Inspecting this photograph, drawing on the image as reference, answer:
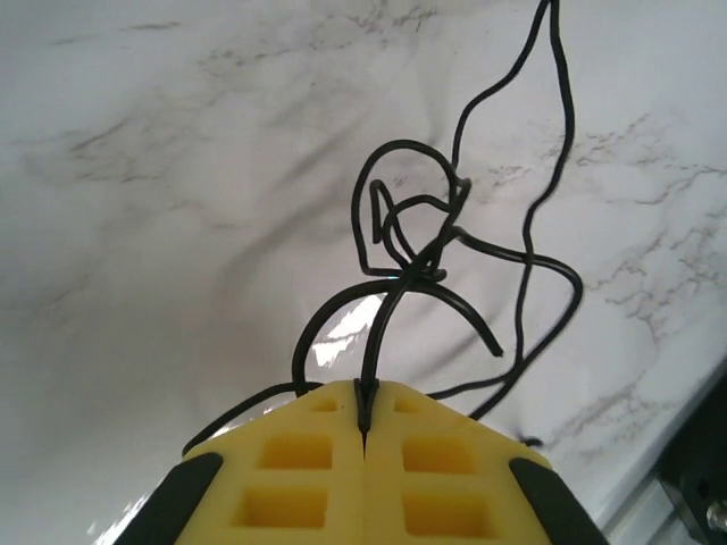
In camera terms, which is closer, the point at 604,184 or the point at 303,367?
the point at 303,367

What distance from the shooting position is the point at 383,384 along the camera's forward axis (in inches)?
3.48

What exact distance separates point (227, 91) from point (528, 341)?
117 millimetres

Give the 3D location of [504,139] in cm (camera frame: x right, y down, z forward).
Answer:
(4.3, -4.0, 13.3)

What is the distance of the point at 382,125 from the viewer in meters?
0.117

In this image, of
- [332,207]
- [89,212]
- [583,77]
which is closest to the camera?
[89,212]

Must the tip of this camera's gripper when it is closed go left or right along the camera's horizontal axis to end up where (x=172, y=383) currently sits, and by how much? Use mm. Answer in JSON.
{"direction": "left", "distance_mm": 47}

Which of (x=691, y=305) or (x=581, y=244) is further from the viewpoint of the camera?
(x=691, y=305)

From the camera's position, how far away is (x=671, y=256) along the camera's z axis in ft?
0.554

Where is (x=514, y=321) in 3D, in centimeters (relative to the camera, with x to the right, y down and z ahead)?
(5.0, 1.6, 14.4)

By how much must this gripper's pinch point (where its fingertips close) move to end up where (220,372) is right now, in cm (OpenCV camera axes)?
(-3.6, -0.4, 1.5)

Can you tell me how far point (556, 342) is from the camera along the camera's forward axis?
0.152 meters

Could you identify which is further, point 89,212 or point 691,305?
point 691,305

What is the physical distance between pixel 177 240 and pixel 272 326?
0.102 feet

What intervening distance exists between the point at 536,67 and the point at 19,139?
0.135 m

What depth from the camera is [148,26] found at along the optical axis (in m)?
0.095

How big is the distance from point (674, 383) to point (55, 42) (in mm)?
231

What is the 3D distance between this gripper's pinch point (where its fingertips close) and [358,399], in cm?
1.4

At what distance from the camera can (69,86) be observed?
0.091 m

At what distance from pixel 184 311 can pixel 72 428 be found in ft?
0.117

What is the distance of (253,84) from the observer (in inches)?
4.10

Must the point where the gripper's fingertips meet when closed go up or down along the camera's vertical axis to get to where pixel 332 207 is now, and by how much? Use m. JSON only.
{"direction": "up", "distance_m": 0.047}

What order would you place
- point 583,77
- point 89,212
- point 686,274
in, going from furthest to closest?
point 686,274
point 583,77
point 89,212

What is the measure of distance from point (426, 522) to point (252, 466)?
0.087 feet

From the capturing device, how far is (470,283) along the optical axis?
135 mm

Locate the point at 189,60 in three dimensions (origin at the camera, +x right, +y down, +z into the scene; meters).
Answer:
(-0.039, -0.047, 0.098)

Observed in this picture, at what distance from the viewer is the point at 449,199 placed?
0.421 feet
